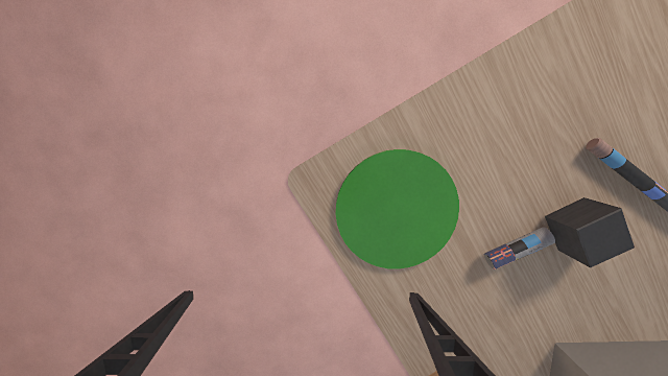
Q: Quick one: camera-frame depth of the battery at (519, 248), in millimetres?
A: 231 millimeters.
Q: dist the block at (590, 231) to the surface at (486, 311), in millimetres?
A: 102 millimeters.
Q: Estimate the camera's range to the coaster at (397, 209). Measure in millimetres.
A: 233 millimeters.
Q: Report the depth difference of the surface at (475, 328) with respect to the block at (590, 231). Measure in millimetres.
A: 52 millimeters.
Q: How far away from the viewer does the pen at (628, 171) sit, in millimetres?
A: 222 millimeters.
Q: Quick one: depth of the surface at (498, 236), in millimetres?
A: 242 millimeters.
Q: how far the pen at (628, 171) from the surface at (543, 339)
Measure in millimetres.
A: 155 millimeters.
